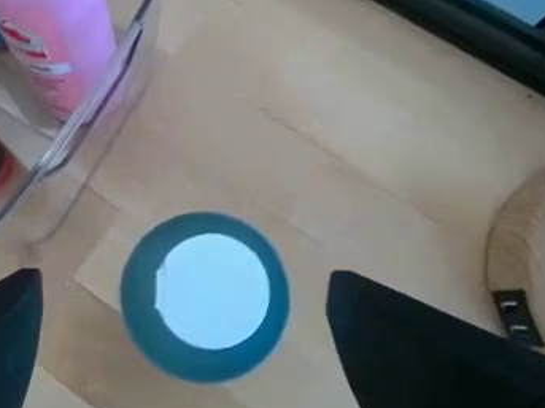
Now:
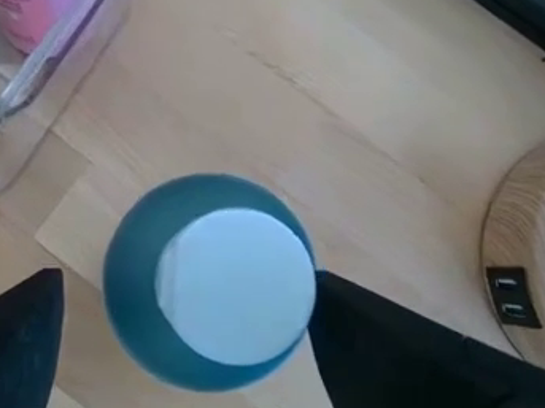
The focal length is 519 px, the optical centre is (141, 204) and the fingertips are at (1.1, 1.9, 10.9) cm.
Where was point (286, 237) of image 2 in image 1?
[245, 253]
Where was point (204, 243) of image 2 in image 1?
[186, 260]
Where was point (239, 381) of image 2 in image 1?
[227, 370]
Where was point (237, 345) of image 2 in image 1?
[213, 333]
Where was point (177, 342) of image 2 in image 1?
[170, 335]
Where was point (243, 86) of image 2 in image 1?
[252, 136]
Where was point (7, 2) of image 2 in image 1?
[45, 83]
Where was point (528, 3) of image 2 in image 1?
[508, 50]
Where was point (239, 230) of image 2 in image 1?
[211, 250]
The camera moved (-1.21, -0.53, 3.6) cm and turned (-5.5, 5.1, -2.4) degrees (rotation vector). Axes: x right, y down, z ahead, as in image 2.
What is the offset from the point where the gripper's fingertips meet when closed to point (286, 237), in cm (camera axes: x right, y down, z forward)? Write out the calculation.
In image 1: (245, 253)
Lens distortion: small
Without the rotation = (245, 253) rotated by (5.5, -5.1, 2.4) degrees = (196, 206)
Parallax in x = 196 − 286 = -90 px
Pixels from centre = 196 − 141 = 55 px
Depth = (focal length × move right − pixels from centre × move ahead) ÷ parallax = (519 × (-1.21) − 55 × 3.6) ÷ (-90) = (-627.99 − 198) ÷ (-90) = -825.99 ÷ (-90) = 9.2 cm
Right of the camera = (x − centre x) × depth ÷ focal length = (286 − 141) × 9.2 ÷ 519 = 2.6 cm
Down from the camera = (y − centre y) × depth ÷ focal length = (237 − 204) × 9.2 ÷ 519 = 0.6 cm
Offset = (right, down, depth) − fingertips = (2.6, 0.6, 9.2) − (1.1, 1.9, 10.9) = (1.5, -1.3, -1.7) cm
Between the fingers? no
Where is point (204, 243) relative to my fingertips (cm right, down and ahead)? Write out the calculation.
In image 1: (186, 260)
Lens distortion: small
Without the rotation = (186, 260) rotated by (5.5, -5.1, 2.4) degrees = (138, 211)
Parallax in x = 138 − 204 = -66 px
Pixels from centre = 138 − 141 = -3 px
Depth = (focal length × move right − pixels from centre × move ahead) ÷ parallax = (519 × (-1.21) − (-3) × 3.6) ÷ (-66) = (-627.99 − (-10.8)) ÷ (-66) = -617.19 ÷ (-66) = 9.4 cm
Right of the camera = (x − centre x) × depth ÷ focal length = (204 − 141) × 9.4 ÷ 519 = 1.1 cm
Down from the camera = (y − centre y) × depth ÷ focal length = (243 − 204) × 9.4 ÷ 519 = 0.7 cm
Offset = (right, down, depth) − fingertips = (1.1, 0.7, 9.4) − (1.1, 1.9, 10.9) = (0.0, -1.2, -1.5) cm
Between the fingers? maybe
